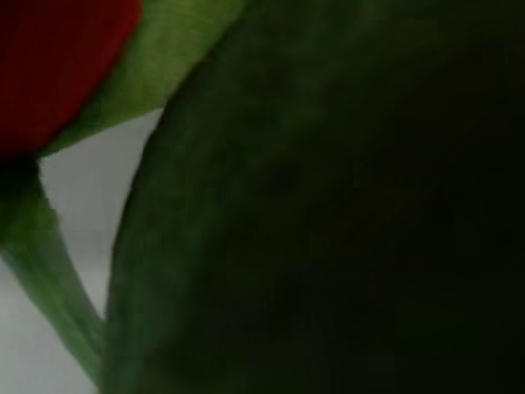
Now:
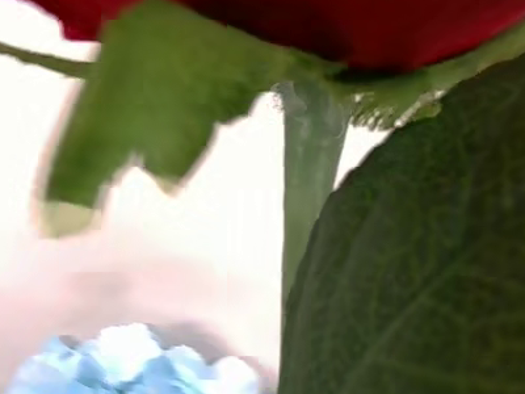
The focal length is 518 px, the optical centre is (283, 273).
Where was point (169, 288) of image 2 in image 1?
out of view
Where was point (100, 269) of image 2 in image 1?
out of view
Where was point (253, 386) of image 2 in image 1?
out of view
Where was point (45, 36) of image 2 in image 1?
out of view
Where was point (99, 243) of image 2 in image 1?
out of view
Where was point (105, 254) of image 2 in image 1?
out of view
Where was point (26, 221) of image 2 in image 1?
out of view
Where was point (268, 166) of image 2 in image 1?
out of view
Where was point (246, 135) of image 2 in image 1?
out of view
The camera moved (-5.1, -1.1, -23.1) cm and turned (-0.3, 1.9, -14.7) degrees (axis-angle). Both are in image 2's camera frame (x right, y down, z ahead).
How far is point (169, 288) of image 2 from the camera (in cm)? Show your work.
In image 1: out of view, so can't triangulate
Depth by eye ≈ 32.1 cm
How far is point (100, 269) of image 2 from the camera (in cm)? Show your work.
In image 1: out of view, so can't triangulate
Depth by eye ≈ 32.1 cm
